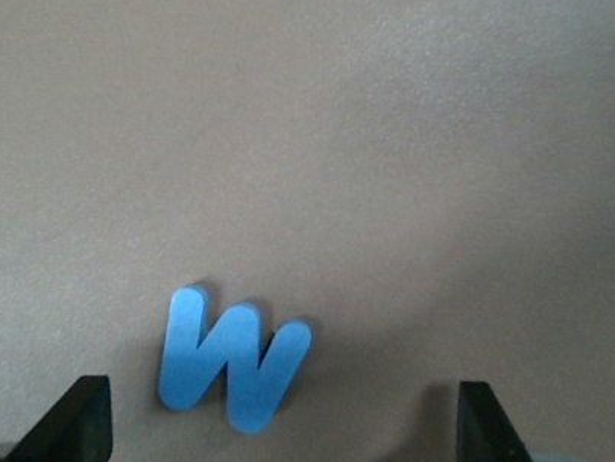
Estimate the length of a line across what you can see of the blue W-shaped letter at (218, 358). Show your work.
Real size ≈ 3.5 cm
Endpoints: (165, 341), (291, 382)
Size in pixels = √((291 - 165)² + (382 - 341)²) = 133 px
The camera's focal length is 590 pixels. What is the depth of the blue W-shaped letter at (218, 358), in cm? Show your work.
Depth = focal length × real size / size in pixels = 590 × 3.5 / 133 = 15.5 cm
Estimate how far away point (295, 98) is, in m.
0.164
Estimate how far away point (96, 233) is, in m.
0.163
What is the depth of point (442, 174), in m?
0.163
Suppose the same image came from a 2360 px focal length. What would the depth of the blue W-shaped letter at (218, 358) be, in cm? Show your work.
Depth = focal length × real size / size in pixels = 2360 × 3.5 / 133 = 62.1 cm
